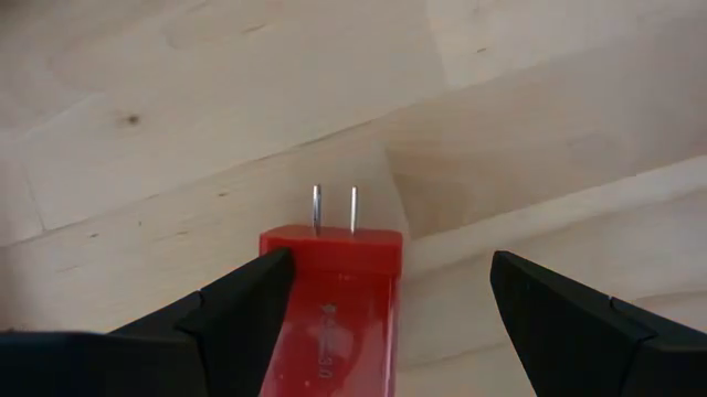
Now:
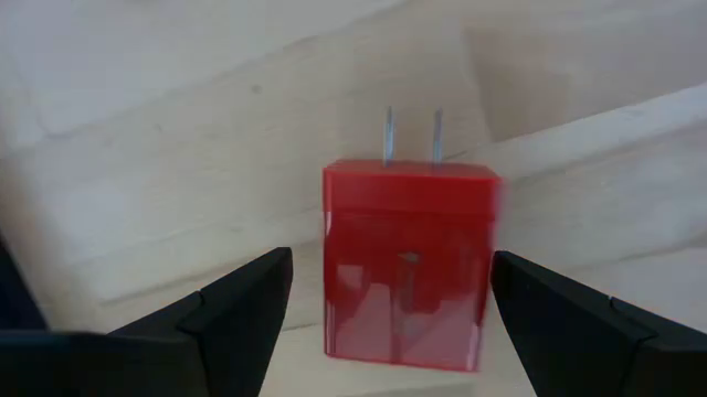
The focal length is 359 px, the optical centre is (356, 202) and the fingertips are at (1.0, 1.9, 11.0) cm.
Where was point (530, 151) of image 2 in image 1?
[443, 244]
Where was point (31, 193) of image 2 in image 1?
[23, 280]
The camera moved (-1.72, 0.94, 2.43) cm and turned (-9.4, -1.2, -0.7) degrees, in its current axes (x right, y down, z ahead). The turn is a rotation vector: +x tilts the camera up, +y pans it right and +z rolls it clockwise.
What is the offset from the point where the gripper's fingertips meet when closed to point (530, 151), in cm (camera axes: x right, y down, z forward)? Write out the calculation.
Match in image 1: (443, 244)
Lens distortion: small
With the camera's turn undone = (443, 244) rotated by (9.4, 1.2, 0.7) degrees = (450, 186)
Disparity in x = 450 − 530 = -80 px
Pixels from centre = 450 − 356 = 94 px
Depth = (focal length × move right − pixels from centre × move ahead) ÷ disparity = (359 × (-1.72) − 94 × 2.43) ÷ (-80) = (-617.48 − 228.42) ÷ (-80) = -845.9 ÷ (-80) = 10.6 cm
Right of the camera = (x − centre x) × depth ÷ focal length = (530 − 356) × 10.6 ÷ 359 = 5.1 cm
Down from the camera = (y − centre y) × depth ÷ focal length = (151 − 202) × 10.6 ÷ 359 = -1.5 cm
From the fingertips = (right, down, depth) − fingertips = (5.1, -1.5, 10.6) − (1.0, 1.9, 11.0) = (4.1, -3.4, -0.4) cm
Between the fingers? no
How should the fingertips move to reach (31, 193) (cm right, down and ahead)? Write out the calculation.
Match in image 1: (23, 280)
Lens distortion: small, but the point shifts too little to triangulate reliably
Estimated depth ≈ 13.5 cm
Right of the camera ≈ -12.4 cm
Down from the camera ≈ -0.3 cm
From the fingertips = (right, down, depth) − fingertips = (-12.4, -0.3, 13.5) − (1.0, 1.9, 11.0) = (-13.4, -2.2, 2.5) cm
Between the fingers? no
